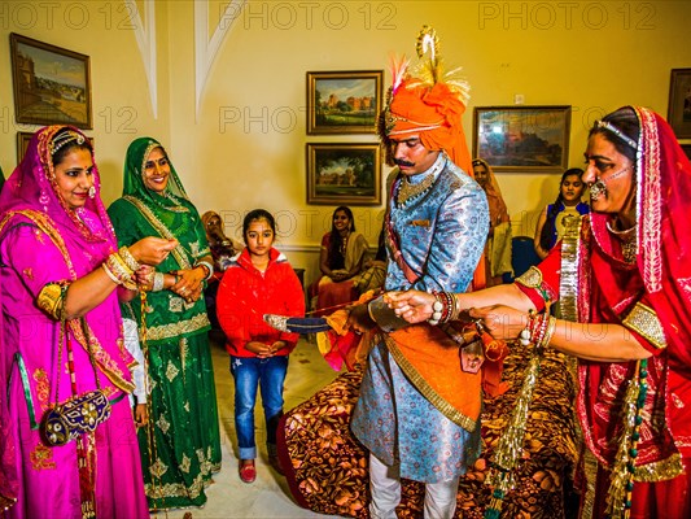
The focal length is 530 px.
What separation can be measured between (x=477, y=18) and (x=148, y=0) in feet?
12.3

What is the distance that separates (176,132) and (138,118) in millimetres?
993

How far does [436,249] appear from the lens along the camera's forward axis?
194 centimetres

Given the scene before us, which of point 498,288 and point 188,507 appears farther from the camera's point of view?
point 188,507

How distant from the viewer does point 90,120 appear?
4819mm

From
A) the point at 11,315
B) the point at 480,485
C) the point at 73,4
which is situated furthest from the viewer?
the point at 73,4

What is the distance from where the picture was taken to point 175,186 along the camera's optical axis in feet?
10.5

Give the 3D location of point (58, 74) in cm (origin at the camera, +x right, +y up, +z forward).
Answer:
(-235, 152, 438)

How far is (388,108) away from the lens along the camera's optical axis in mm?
2125

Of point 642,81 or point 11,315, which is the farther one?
point 642,81

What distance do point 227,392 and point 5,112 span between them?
9.06 ft

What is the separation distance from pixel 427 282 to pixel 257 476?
2.04m

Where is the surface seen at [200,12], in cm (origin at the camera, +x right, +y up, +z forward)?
(-179, 304, 655)

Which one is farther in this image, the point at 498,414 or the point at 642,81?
the point at 642,81

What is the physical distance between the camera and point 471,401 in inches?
83.1

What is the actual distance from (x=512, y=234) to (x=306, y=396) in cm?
348

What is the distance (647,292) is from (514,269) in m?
4.92

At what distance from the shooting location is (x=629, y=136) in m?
1.55

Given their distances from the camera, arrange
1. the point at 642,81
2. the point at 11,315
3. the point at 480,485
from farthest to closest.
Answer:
the point at 642,81
the point at 480,485
the point at 11,315

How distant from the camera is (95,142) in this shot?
16.1 ft

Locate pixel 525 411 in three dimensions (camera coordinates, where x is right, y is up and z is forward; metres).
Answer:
(0.66, -0.56, 1.95)

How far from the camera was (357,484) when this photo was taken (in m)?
2.79

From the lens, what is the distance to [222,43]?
6690mm
